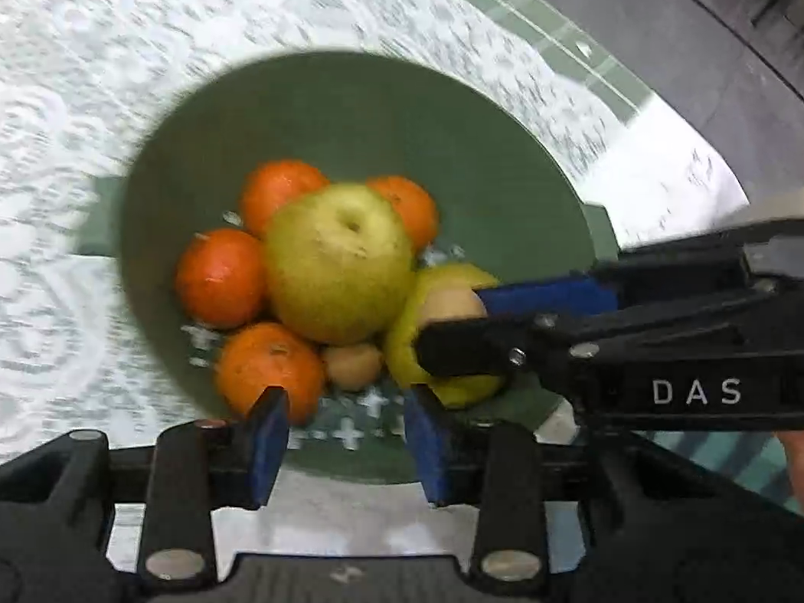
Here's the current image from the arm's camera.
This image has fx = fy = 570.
To get to the spot where the apple at (x=340, y=253) is, the bowl at (x=361, y=116) should go, by the camera's axes, 0.4 in left, 2.8 in down and 3.1 in back.
Toward the small brown fruit at (x=352, y=368), the bowl at (x=361, y=116) must move in the image in this vertical direction: down.
